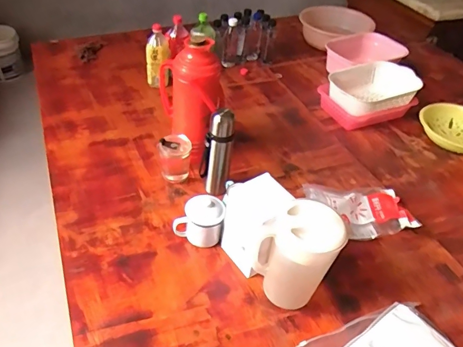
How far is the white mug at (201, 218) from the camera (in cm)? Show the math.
Endpoints: (200, 194), (200, 247)
Actual size ≈ 12.8 cm
Size in pixels = 247 − 194 = 53 px
Focal length ≈ 390 px
Depth = focal length × actual size ÷ size in pixels = 390 × 12.8 ÷ 53 = 94.2 cm
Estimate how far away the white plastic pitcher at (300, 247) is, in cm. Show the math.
Endpoints: (328, 206), (267, 298)
Actual size ≈ 22.4 cm
Size in pixels = √((328 − 267)² + (298 − 206)²) = 110 px
Depth = focal length × actual size ÷ size in pixels = 390 × 22.4 ÷ 110 = 79.4 cm
